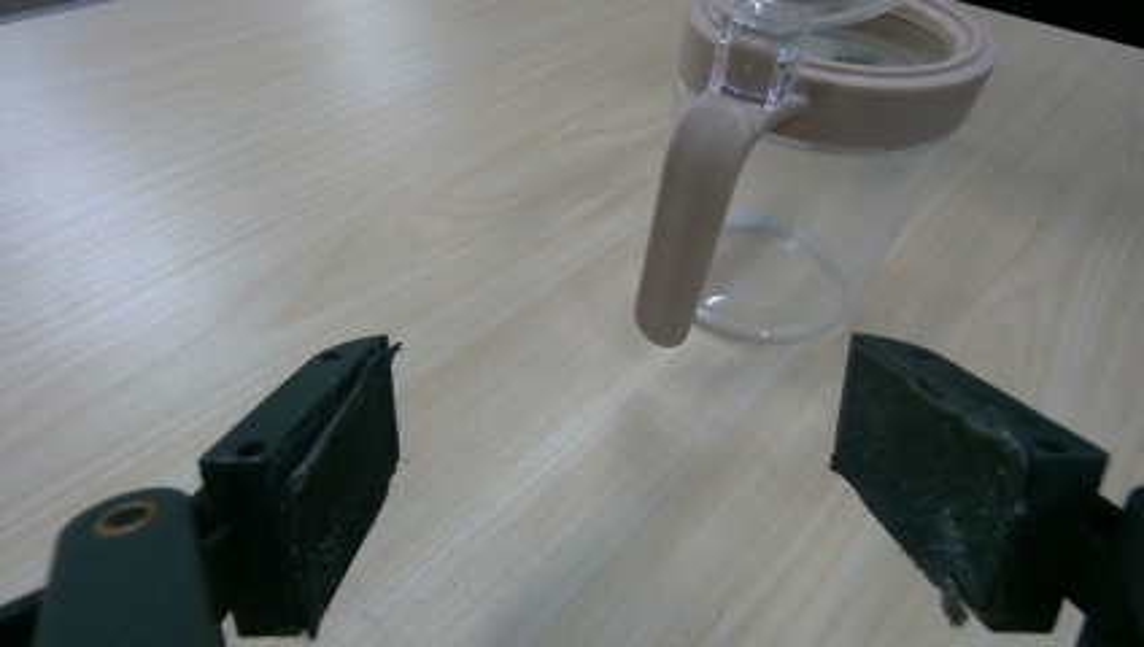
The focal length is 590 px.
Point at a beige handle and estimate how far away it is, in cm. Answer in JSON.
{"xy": [721, 128], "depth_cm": 12.9}
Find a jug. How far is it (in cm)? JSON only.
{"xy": [826, 87], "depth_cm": 13.3}
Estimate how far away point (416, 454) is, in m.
0.170
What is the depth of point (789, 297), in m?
0.188
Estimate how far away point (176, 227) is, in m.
0.234
